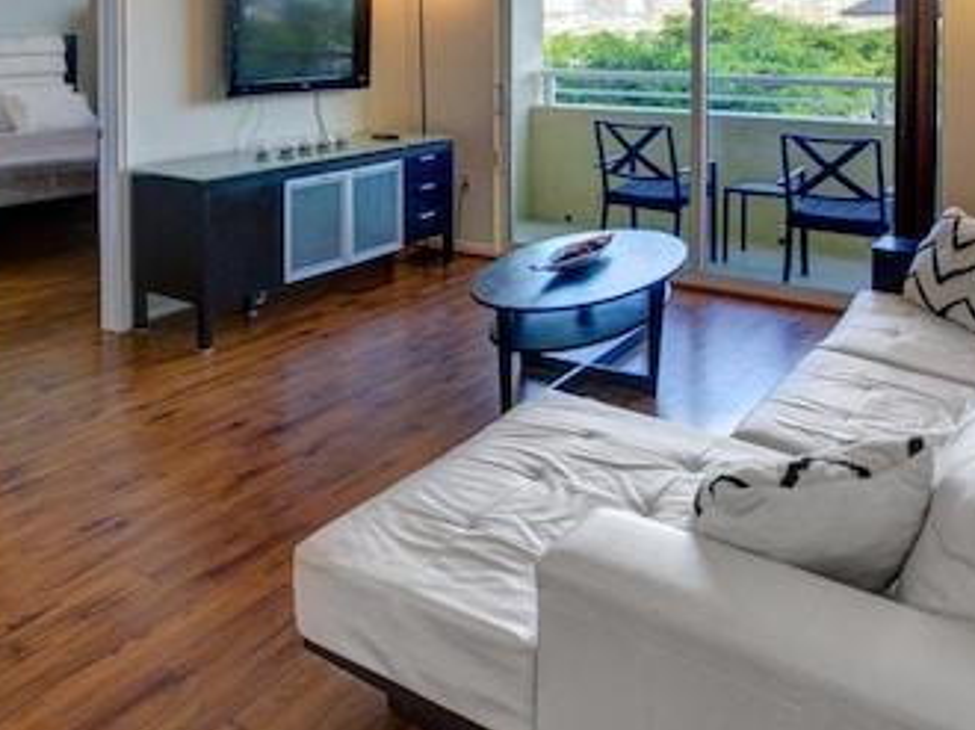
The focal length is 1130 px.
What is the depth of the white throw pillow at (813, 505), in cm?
169.7
